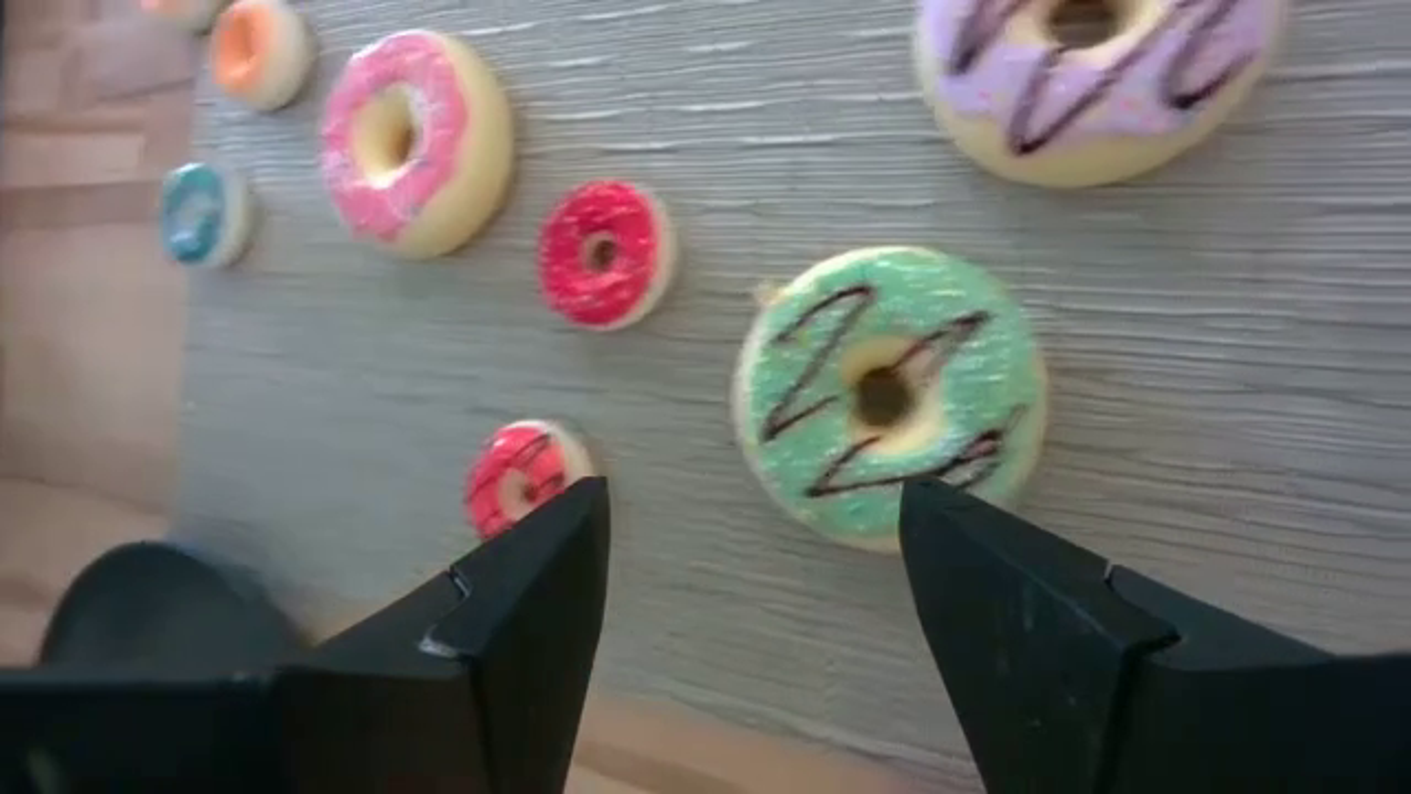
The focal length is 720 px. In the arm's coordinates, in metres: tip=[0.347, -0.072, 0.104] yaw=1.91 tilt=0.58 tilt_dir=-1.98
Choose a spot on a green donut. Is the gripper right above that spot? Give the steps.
Green donut: pixel (889, 373)
Spot straight below the gripper: (913, 469)
Offset right in the picture ≈ -0.004 m
Offset up in the picture ≈ 0.028 m
Picture right, in the arm's axes = (cos(yaw), sin(yaw)) = (cos(1.91), sin(1.91)) = (-0.333, 0.943)
Picture up, in the arm's axes = (-sin(yaw), cos(yaw)) = (-0.943, -0.333)
Move = offset right × picture right + offset up × picture up = -0.004 × (-0.333, 0.943) + 0.028 × (-0.943, -0.333) = (-0.025, -0.013) m
Goal = tip + move = (0.347, -0.072) + (-0.025, -0.013) = (0.322, -0.085) m
Length of the move = √((-0.025)² + (-0.013)²) = 0.028 m
Lined up (within 0.02 m)? 0.028 ≥ 0.02, so no
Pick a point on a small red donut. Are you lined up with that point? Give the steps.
Small red donut: pixel (605, 239)
Spot straight below the gripper: (913, 469)
Offset right in the picture ≈ -0.099 m
Offset up in the picture ≈ 0.075 m
Picture right, in the arm's axes = (cos(yaw), sin(yaw)) = (cos(1.91), sin(1.91)) = (-0.333, 0.943)
Picture up, in the arm's axes = (-sin(yaw), cos(yaw)) = (-0.943, -0.333)
Move = offset right × picture right + offset up × picture up = -0.099 × (-0.333, 0.943) + 0.075 × (-0.943, -0.333) = (-0.038, -0.118) m
Goal = tip + move = (0.347, -0.072) + (-0.038, -0.118) = (0.309, -0.190) m
Length of the move = √((-0.038)² + (-0.118)²) = 0.124 m
Lined up (within 0.02 m)? 0.124 ≥ 0.02, so no
